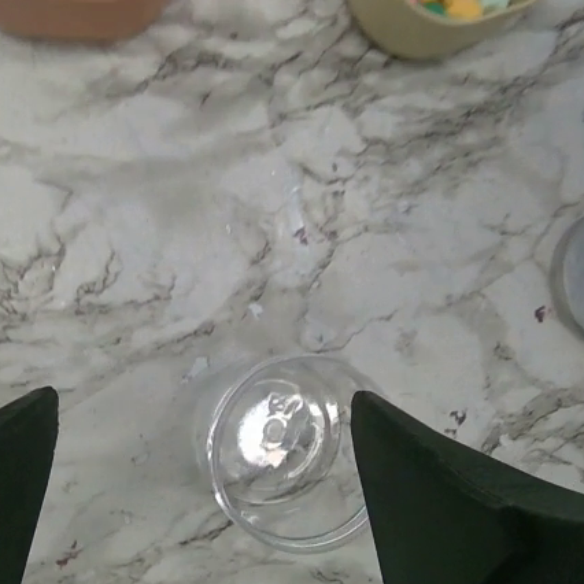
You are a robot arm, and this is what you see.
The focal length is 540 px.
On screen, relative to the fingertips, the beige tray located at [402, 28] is higher.
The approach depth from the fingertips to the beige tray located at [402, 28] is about 20.6 centimeters.
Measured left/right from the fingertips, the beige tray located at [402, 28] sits 9.4 centimeters to the right.
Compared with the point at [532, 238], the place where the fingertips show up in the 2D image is lower.
